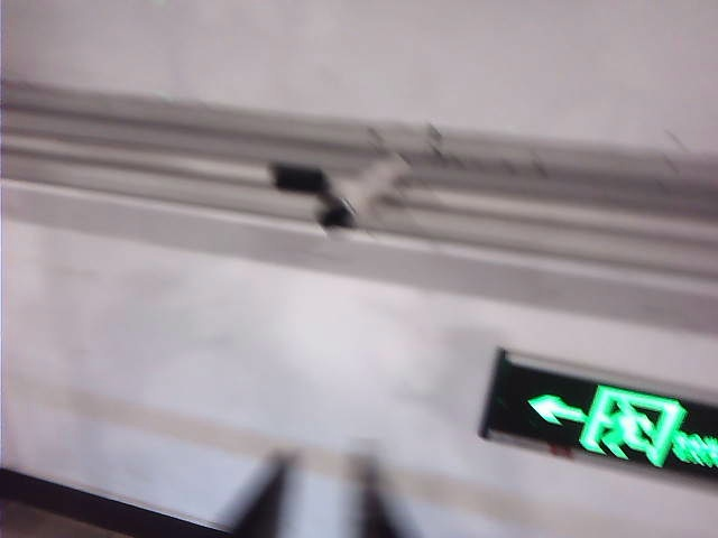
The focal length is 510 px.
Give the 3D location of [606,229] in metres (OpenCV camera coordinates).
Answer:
(0.138, -0.022, 0.293)

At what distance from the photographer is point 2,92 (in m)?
0.377

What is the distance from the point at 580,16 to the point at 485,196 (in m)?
0.106

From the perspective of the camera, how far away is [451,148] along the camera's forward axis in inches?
12.28

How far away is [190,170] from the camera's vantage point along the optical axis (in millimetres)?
346

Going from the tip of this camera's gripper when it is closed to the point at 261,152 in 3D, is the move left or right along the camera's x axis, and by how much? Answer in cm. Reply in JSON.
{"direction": "left", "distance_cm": 6.1}

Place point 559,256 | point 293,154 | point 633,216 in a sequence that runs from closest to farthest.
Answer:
point 559,256, point 633,216, point 293,154

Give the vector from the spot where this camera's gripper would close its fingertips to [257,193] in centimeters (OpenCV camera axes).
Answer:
(-5.2, -7.9, 19.3)

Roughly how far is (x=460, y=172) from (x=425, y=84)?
5.6cm

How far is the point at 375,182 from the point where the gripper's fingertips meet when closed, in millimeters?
246

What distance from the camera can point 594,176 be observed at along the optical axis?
298mm

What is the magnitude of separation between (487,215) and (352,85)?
0.115 meters

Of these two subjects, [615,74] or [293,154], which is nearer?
[615,74]

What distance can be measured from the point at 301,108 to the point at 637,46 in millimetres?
194

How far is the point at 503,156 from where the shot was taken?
0.306 metres

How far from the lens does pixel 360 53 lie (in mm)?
304

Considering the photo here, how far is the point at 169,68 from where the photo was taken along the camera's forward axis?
339mm

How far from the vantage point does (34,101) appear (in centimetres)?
37.4

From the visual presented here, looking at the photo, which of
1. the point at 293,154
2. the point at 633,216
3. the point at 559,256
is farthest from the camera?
the point at 293,154

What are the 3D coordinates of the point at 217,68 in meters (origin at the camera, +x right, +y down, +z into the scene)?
(-0.096, -0.128, 0.331)

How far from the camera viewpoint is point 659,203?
29.8 cm

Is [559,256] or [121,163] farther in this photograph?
[121,163]

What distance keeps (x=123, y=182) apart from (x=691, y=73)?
0.320m

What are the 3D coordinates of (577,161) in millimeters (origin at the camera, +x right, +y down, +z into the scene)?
(123, -61, 298)

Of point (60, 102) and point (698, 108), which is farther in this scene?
point (60, 102)

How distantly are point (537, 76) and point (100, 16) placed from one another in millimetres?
280
